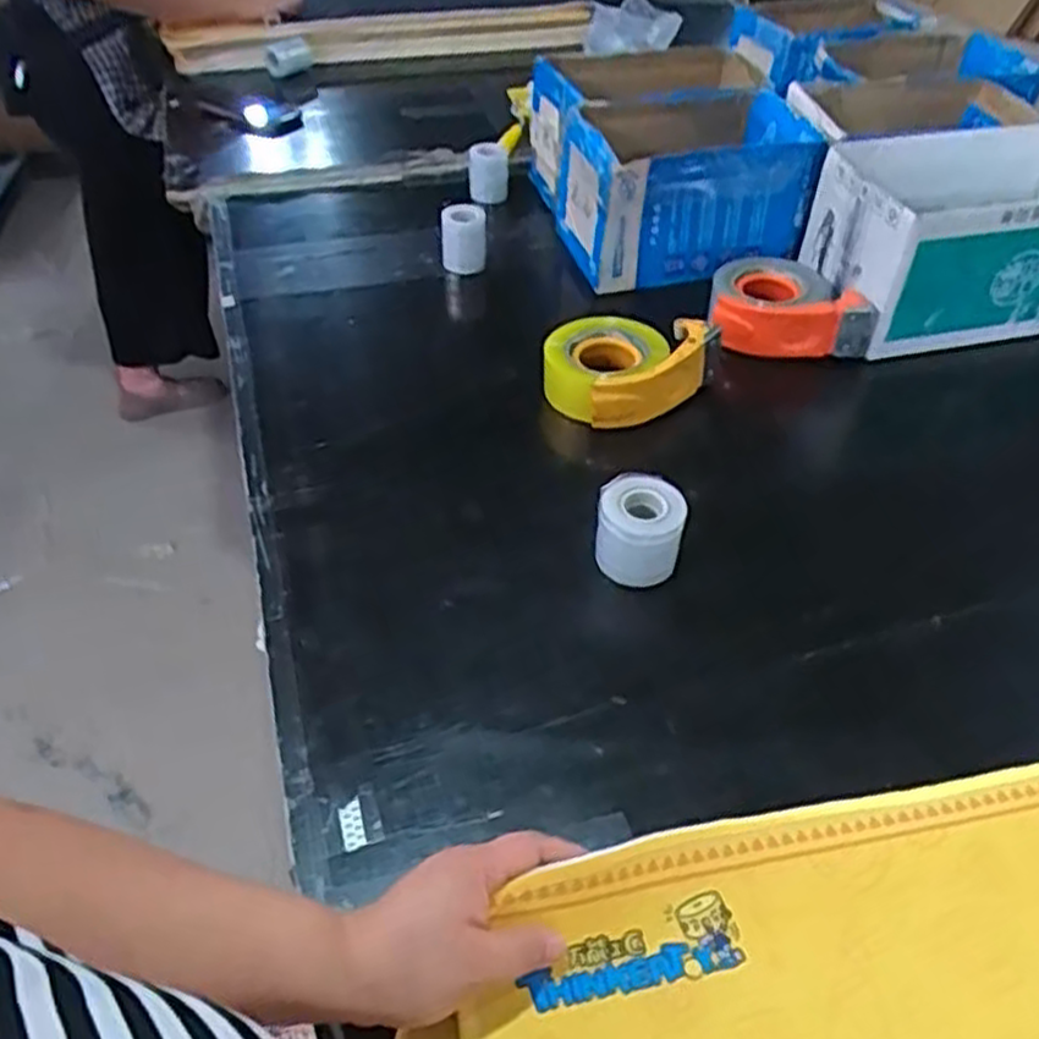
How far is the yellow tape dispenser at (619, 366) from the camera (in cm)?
88.1
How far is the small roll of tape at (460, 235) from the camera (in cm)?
102.8
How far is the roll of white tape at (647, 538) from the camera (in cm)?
71.5
